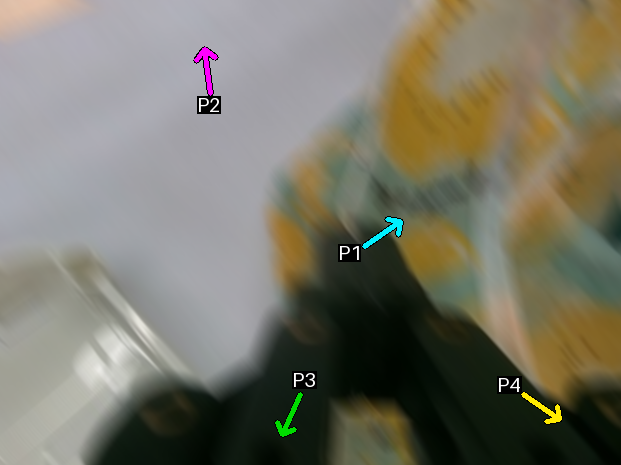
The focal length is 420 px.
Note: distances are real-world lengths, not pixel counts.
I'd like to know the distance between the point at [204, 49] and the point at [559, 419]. 11 inches
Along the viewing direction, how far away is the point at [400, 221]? 5 inches
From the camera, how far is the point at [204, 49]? 11 inches
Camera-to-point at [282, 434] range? 2 inches
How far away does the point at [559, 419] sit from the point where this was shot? 2 inches
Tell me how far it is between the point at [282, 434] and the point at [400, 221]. 3 inches
